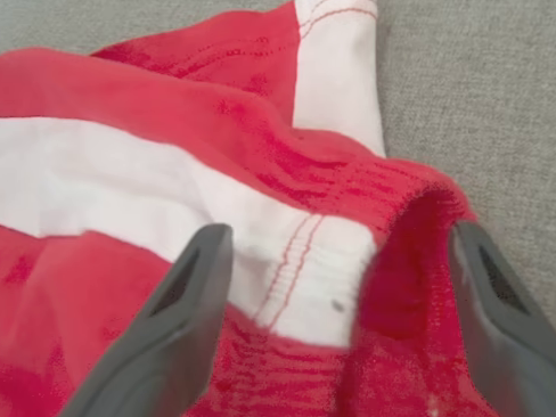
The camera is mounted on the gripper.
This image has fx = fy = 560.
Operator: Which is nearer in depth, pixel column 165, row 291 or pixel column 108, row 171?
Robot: pixel column 165, row 291
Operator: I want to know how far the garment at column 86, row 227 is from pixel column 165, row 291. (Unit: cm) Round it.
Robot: around 6 cm
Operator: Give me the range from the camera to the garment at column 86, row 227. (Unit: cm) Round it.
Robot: around 14 cm
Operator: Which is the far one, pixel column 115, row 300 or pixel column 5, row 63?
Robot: pixel column 5, row 63
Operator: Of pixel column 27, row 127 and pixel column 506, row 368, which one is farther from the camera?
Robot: pixel column 27, row 127
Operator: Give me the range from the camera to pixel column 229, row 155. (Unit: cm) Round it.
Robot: around 12 cm
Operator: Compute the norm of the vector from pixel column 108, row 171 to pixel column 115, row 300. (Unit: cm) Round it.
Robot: around 4 cm
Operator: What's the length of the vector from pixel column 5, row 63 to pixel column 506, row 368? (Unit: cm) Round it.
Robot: around 19 cm
